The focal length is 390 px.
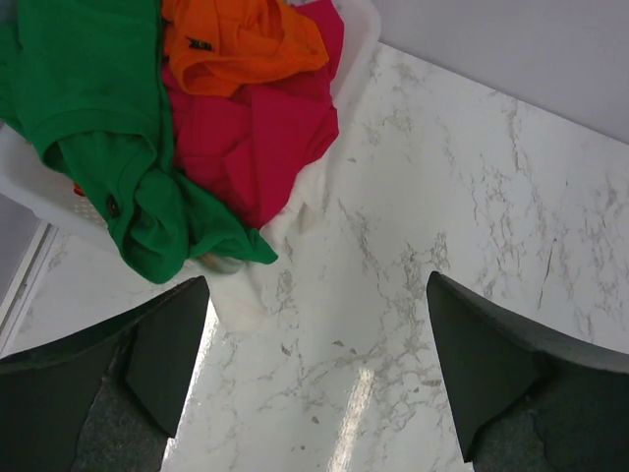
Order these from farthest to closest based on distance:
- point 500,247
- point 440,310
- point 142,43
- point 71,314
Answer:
point 500,247 > point 71,314 > point 142,43 > point 440,310

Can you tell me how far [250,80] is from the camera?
324 millimetres

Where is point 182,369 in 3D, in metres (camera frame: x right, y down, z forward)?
(-0.044, 0.042, 0.121)

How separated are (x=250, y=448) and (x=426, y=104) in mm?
481

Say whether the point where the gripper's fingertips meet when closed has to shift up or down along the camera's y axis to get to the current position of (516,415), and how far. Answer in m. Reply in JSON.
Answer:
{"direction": "down", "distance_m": 0.020}

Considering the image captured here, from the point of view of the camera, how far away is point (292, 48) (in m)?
0.326

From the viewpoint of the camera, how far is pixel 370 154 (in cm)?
49.6

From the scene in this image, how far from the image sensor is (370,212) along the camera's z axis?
19.16 inches

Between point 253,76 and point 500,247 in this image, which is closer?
point 253,76

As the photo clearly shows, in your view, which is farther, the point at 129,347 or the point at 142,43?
the point at 142,43

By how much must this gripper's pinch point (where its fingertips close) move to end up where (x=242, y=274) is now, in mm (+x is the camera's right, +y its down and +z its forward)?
(-65, 13, 180)

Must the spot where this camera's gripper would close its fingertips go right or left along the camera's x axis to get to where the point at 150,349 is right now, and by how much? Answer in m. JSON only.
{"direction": "left", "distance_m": 0.042}

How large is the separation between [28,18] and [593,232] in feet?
2.195

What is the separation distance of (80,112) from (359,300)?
0.341 meters

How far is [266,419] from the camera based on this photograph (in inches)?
17.36

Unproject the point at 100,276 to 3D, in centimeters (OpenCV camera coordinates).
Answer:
(-25.1, 4.5, 43.7)

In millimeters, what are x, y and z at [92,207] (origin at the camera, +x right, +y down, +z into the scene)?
(-224, -29, 376)

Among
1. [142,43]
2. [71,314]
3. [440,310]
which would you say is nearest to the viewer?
[440,310]

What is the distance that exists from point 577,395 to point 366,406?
432 mm

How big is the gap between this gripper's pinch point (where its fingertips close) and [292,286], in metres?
0.318

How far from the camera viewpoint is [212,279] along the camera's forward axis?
32.7cm

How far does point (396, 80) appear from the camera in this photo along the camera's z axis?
1.685ft

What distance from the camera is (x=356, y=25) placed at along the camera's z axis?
410 millimetres

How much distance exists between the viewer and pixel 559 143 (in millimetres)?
534

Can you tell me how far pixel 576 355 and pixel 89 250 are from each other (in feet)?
1.584

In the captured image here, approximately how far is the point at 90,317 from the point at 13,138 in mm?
200

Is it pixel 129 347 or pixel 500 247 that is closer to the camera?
pixel 129 347
